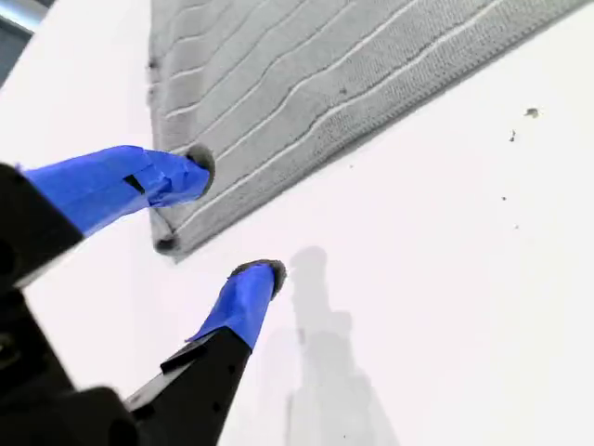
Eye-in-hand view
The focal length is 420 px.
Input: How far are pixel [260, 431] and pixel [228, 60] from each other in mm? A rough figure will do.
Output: Approximately 191 mm.
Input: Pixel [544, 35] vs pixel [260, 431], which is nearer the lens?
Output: Pixel [544, 35].
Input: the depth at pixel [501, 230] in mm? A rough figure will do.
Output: Approximately 131 mm.
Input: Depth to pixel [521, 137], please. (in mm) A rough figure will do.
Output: Approximately 132 mm.
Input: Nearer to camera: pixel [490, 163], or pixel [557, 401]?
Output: Pixel [557, 401].
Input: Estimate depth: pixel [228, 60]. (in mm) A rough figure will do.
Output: Approximately 238 mm.
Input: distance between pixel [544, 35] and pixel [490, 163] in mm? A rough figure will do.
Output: Approximately 43 mm.
